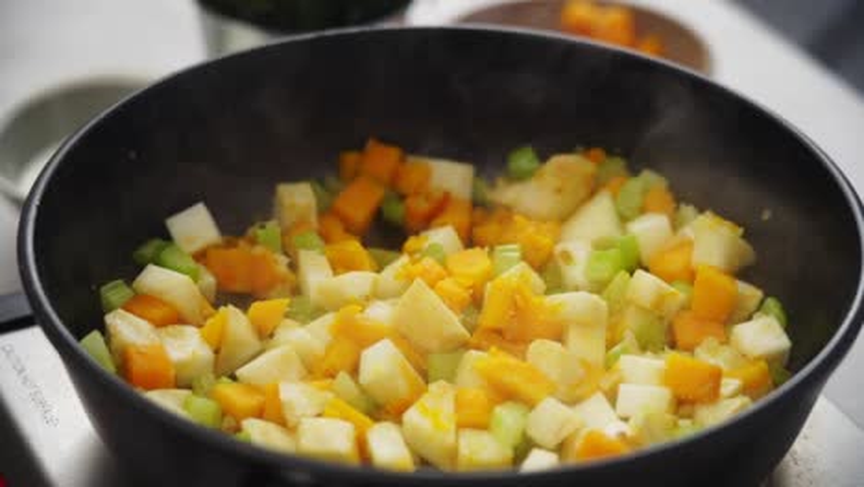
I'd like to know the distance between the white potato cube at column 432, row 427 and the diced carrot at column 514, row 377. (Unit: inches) 1.3
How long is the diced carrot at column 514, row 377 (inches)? 1.0
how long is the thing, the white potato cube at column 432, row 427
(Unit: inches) 1.0
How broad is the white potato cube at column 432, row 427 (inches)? 0.6
